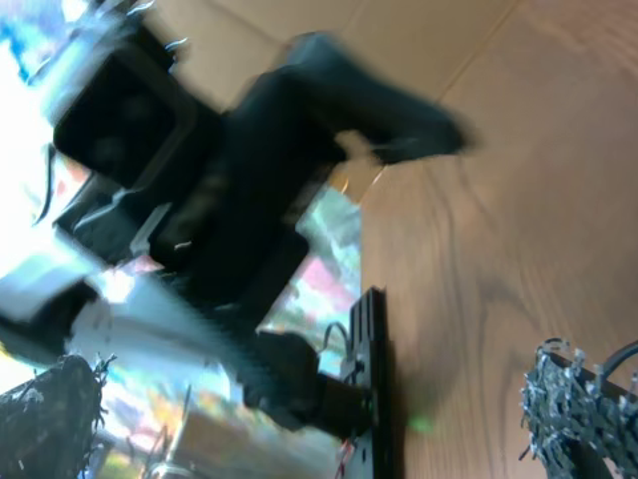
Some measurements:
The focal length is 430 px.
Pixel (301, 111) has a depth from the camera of 18.2cm.
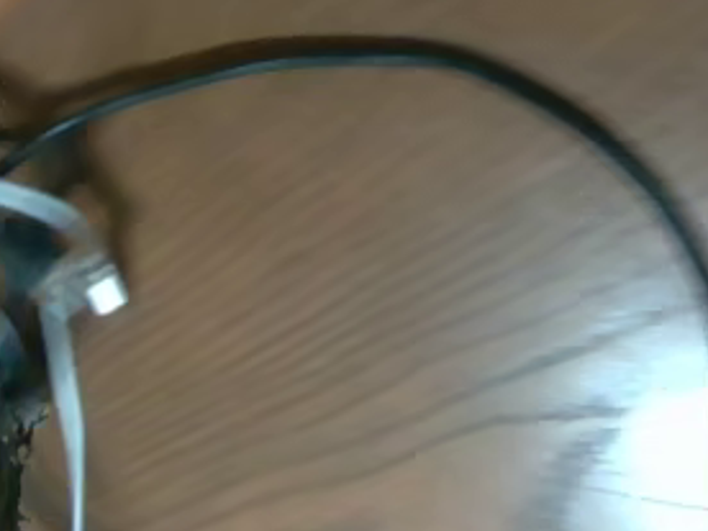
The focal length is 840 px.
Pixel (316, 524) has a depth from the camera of 25.9cm.
